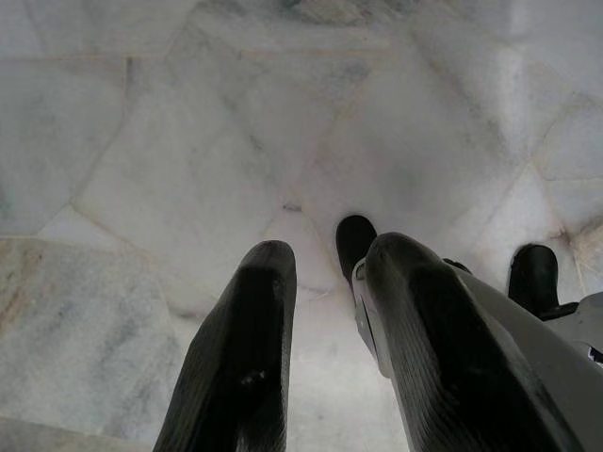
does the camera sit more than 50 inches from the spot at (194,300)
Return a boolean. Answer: false
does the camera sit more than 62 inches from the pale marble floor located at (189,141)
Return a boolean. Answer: false
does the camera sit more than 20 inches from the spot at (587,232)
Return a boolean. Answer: true
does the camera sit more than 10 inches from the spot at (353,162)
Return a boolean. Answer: true
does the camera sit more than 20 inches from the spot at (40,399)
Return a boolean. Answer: true
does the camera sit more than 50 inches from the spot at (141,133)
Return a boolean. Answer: false
